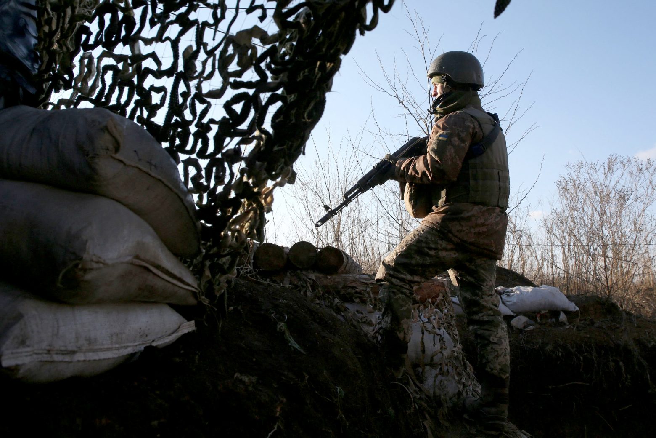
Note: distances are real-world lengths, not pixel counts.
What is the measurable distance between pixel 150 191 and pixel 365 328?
7.02ft

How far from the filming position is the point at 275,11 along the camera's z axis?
1.66 meters

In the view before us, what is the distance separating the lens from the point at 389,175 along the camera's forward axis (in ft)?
11.3

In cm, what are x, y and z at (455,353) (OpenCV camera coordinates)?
(88, 93, 348)

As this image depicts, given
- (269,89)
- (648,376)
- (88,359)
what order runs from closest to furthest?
(88,359) < (269,89) < (648,376)

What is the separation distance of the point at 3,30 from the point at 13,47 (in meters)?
0.09

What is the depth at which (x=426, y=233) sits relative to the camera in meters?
2.95

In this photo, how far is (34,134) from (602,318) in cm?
597

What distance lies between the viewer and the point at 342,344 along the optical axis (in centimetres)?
252

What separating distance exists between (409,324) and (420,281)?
26 cm

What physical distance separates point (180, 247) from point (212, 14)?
88 centimetres

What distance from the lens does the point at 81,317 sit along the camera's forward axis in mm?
1444

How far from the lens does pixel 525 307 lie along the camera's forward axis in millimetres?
5438

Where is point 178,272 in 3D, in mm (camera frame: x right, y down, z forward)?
(-518, 184, 1744)

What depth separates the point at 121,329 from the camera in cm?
155

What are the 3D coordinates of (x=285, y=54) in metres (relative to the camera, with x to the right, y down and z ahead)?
(-0.15, -0.59, 1.80)

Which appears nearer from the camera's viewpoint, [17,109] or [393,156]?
[17,109]

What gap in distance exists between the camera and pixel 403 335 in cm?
296

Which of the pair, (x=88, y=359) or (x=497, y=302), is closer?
(x=88, y=359)

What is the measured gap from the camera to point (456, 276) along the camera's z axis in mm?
3104

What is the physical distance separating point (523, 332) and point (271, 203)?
4130mm

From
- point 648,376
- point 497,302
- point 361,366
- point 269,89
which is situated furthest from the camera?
point 648,376

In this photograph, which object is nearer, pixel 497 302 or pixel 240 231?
pixel 240 231
